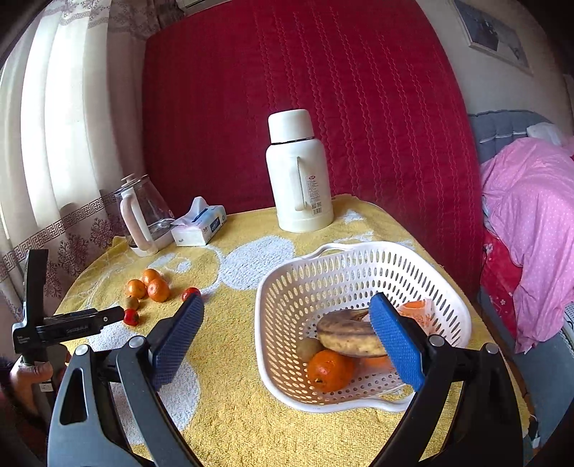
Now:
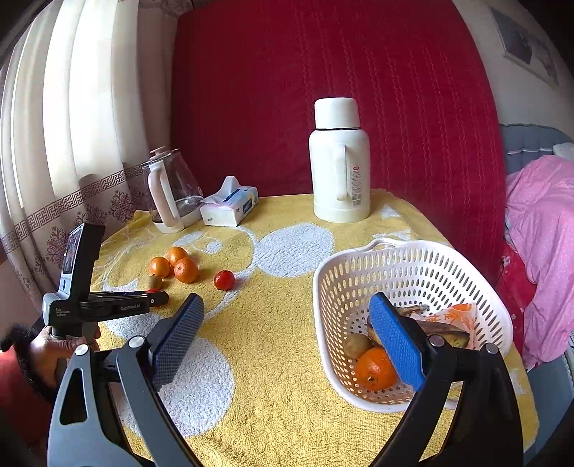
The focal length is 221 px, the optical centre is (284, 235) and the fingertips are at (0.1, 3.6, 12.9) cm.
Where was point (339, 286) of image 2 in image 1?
[289, 293]
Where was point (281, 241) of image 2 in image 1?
[245, 256]
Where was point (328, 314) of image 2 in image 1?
[277, 321]
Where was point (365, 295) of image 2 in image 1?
[318, 301]
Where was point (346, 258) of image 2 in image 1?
[293, 266]
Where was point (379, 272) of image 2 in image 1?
[330, 277]
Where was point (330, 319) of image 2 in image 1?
[280, 326]
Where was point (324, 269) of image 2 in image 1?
[270, 278]
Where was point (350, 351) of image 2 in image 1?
[301, 356]
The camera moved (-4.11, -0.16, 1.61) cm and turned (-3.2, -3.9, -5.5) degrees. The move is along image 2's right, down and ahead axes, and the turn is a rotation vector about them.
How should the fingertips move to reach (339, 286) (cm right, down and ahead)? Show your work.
Match in image 1: (289, 293)
Lens distortion: small
Without the rotation = (289, 293) rotated by (3.2, 3.9, 5.5) degrees = (299, 281)
Shift in x = 299 - 339 = -40 px
Pixels from centre = 299 - 284 = 15 px
Depth = (focal length * move right - pixels from centre * move ahead) / shift = (221 * (-4.11) - 15 * 1.61) / (-40) = (-908.31 - 24.15) / (-40) = -932.46 / (-40) = 23.3 cm
Right of the camera ~ 6.0 cm
Down from the camera ~ 5.5 cm
Offset = (right, down, depth) - fingertips = (6.0, 5.5, 23.3) - (0.1, 3.6, 12.9) = (5.9, 1.9, 10.4) cm
Between the fingers? no
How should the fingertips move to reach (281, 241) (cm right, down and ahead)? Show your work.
Match in image 1: (245, 256)
Lens distortion: small
Without the rotation = (245, 256) rotated by (3.2, 3.9, 5.5) degrees = (259, 240)
Shift in x = 259 - 281 = -22 px
Pixels from centre = 259 - 284 = -25 px
Depth = (focal length * move right - pixels from centre * move ahead) / shift = (221 * (-4.11) - (-25) * 1.61) / (-22) = (-908.31 - (-40.25)) / (-22) = -868.06 / (-22) = 39.5 cm
Right of the camera = (x - centre x) * depth / focal length = (281 - 284) * 39.5 / 221 = -0.5 cm
Down from the camera = (y - centre y) * depth / focal length = (241 - 235) * 39.5 / 221 = 1.1 cm
Offset = (right, down, depth) - fingertips = (-0.5, 1.1, 39.5) - (0.1, 3.6, 12.9) = (-0.6, -2.5, 26.6) cm
Between the fingers? no
